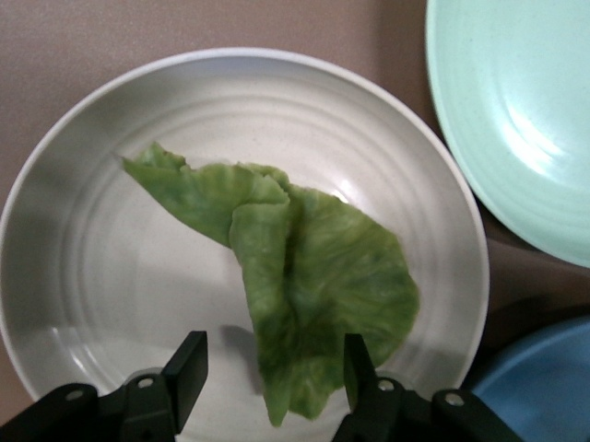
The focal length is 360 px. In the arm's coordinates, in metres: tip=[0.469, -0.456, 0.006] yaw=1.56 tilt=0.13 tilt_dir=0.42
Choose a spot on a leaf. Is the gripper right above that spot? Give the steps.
Leaf: at (313, 272)
Where the gripper would land: (275, 359)
Error right in the picture ≈ 0.018 m
Error up in the picture ≈ 0.044 m
Picture right, in the arm's axes = (cos(yaw), sin(yaw)) = (cos(1.56), sin(1.56)) = (0.011, 1.000)
Picture up, in the arm's axes = (-sin(yaw), cos(yaw)) = (-1.000, 0.011)
Move = error right × picture right + error up × picture up = 0.018 × (0.011, 1.000) + 0.044 × (-1.000, 0.011) = (-0.044, 0.018) m
Target = tip + move = (0.469, -0.456) + (-0.044, 0.018) = (0.425, -0.438) m
Distance to move = √((-0.044)² + 0.018²) = 0.048 m
Lined up (within 0.02 m)? 0.048 ≥ 0.02, so no
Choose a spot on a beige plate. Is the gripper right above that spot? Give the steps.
Beige plate: at (88, 276)
Where the gripper would land: (275, 359)
Error right in the picture ≈ -0.081 m
Error up in the picture ≈ 0.042 m
Picture right, in the arm's axes = (cos(yaw), sin(yaw)) = (cos(1.56), sin(1.56)) = (0.011, 1.000)
Picture up, in the arm's axes = (-sin(yaw), cos(yaw)) = (-1.000, 0.011)
Move = error right × picture right + error up × picture up = -0.081 × (0.011, 1.000) + 0.042 × (-1.000, 0.011) = (-0.043, -0.081) m
Target = tip + move = (0.469, -0.456) + (-0.043, -0.081) = (0.426, -0.537) m
Distance to move = √((-0.043)² + (-0.081)²) = 0.092 m
Lined up (within 0.02 m)? 0.092 ≥ 0.02, so no
